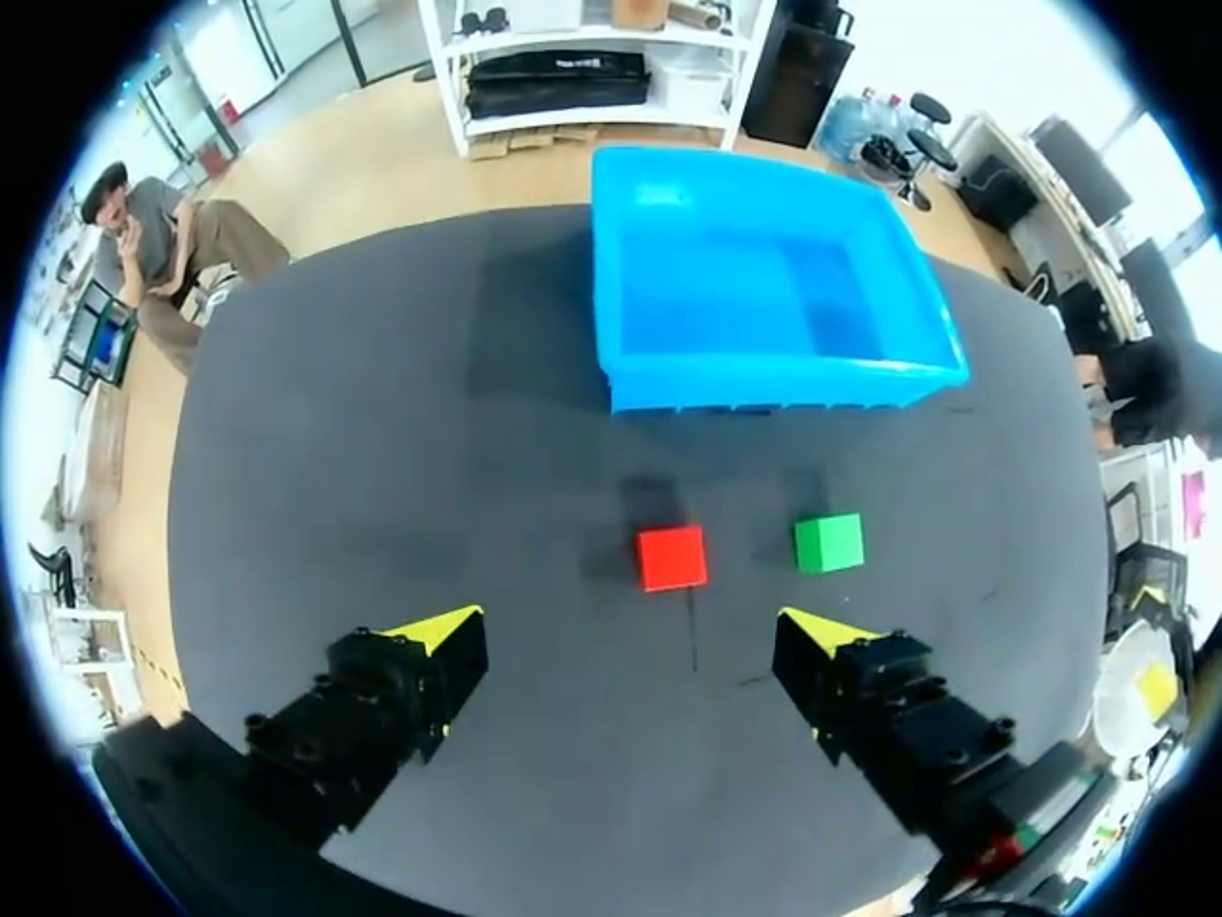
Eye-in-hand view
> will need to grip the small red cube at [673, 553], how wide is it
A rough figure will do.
3 cm
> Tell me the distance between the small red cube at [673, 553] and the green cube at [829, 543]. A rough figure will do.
9 cm
